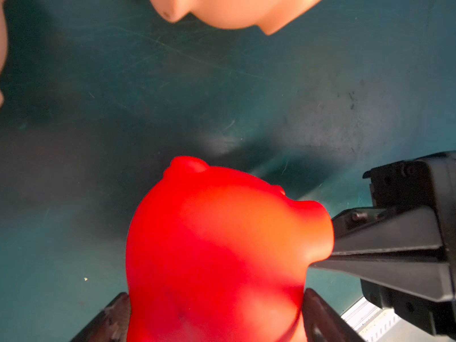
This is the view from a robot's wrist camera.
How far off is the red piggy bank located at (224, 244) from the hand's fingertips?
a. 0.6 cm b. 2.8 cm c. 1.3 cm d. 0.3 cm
b

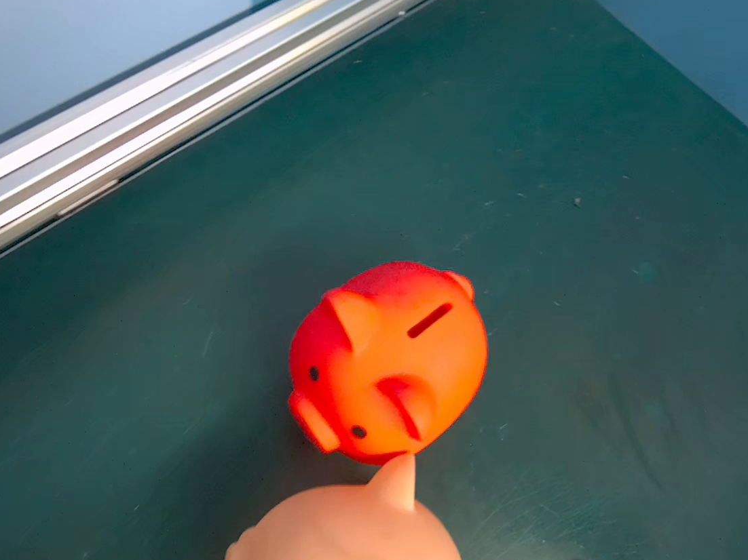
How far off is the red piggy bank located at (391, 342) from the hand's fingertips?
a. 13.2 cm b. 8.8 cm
a

